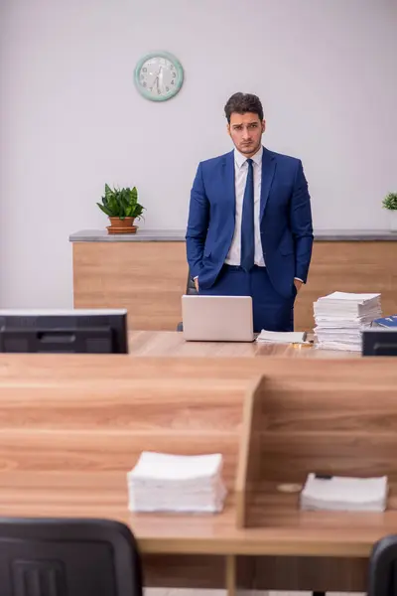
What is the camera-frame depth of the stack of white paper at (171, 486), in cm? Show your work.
Opposite edges: (127, 481), (224, 483)
Actual size parallel to the image plane ≈ 22.3 cm
Apparent size = sqrt((224 - 127)^2 + (483 - 481)^2) = 97 px
Focal length ≈ 1560 px
Distance from the camera = focal length * actual size / apparent size = 1560 * 22.3 / 97 = 358.6 cm
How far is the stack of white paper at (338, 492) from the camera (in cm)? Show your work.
Opposite edges: (301, 491), (386, 494)
Actual size parallel to the image plane ≈ 20.4 cm
Apparent size = sqrt((386 - 301)^2 + (494 - 491)^2) = 85 px
Distance from the camera = focal length * actual size / apparent size = 1560 * 20.4 / 85 = 374.4 cm
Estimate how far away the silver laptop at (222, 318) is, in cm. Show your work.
Opposite edges: (182, 317), (253, 319)
Actual size parallel to the image plane ≈ 28.3 cm
Apparent size = sqrt((253 - 182)^2 + (319 - 317)^2) = 71 px
Distance from the camera = focal length * actual size / apparent size = 1560 * 28.3 / 71 = 621.8 cm
